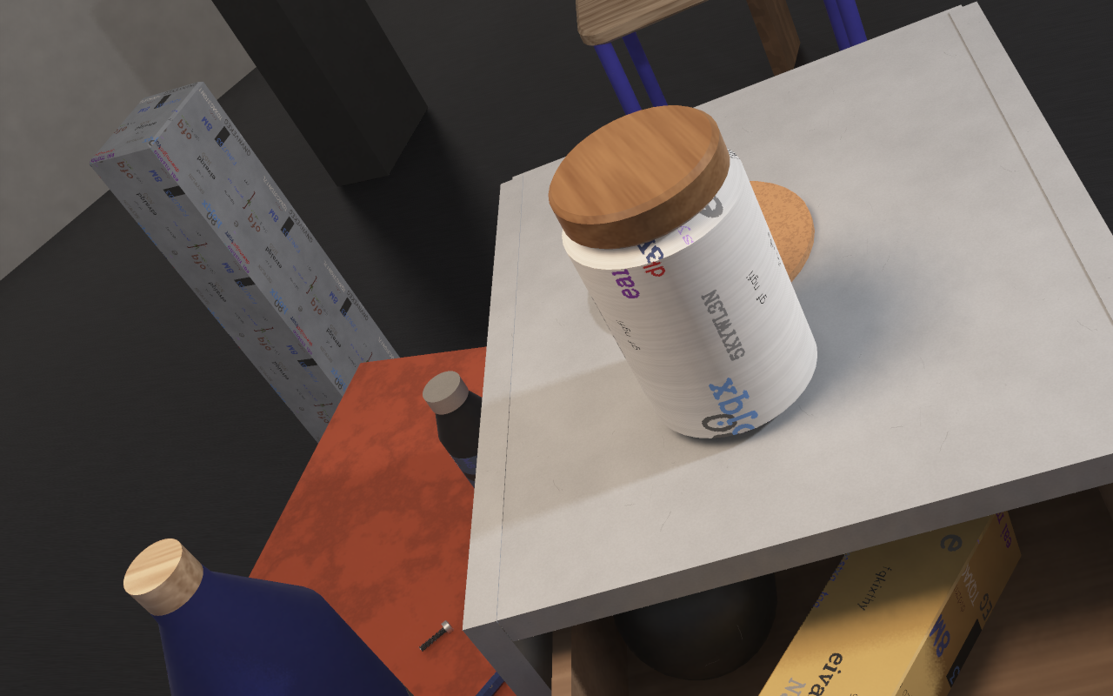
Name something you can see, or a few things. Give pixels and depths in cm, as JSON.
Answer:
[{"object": "jar", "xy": [684, 271], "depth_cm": 40.6}]

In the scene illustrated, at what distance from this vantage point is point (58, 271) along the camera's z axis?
3.384 meters

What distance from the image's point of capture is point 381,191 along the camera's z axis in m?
2.882

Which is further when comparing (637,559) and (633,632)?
(633,632)

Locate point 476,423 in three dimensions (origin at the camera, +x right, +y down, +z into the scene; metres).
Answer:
(-0.057, 0.054, 0.857)

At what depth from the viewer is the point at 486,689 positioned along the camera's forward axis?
0.797m

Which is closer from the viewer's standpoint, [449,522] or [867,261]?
[867,261]

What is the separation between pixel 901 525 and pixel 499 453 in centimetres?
17.7

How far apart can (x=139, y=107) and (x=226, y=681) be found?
1402 mm

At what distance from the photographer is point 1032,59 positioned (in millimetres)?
2157

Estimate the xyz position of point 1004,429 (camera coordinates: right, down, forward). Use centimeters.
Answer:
(15.3, 2.8, 41.2)

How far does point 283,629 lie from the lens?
551 mm

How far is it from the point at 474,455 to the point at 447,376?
0.060m

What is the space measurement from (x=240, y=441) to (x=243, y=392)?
0.157 meters

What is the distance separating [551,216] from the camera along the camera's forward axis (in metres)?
0.635

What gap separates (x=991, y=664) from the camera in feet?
1.477

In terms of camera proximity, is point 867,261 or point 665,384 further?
point 867,261

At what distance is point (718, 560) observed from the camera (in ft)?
1.391
